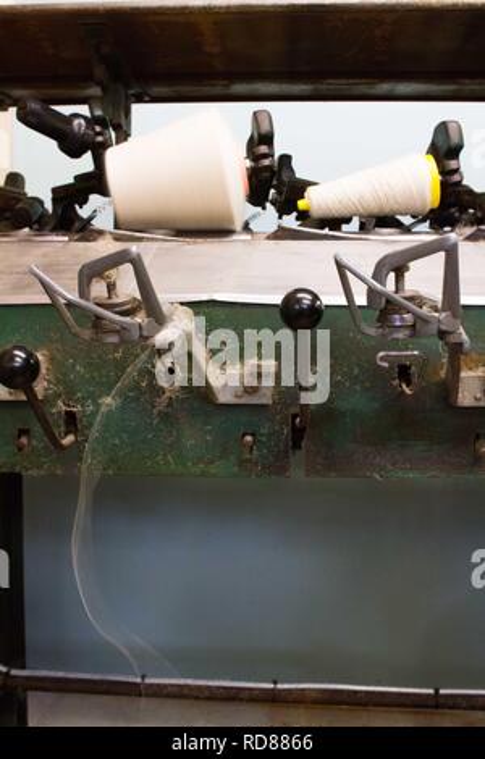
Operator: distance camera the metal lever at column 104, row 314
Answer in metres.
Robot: 1.02m
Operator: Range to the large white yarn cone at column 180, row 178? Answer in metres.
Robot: 1.24m
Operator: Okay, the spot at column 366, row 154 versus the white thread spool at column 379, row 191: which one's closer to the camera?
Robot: the white thread spool at column 379, row 191
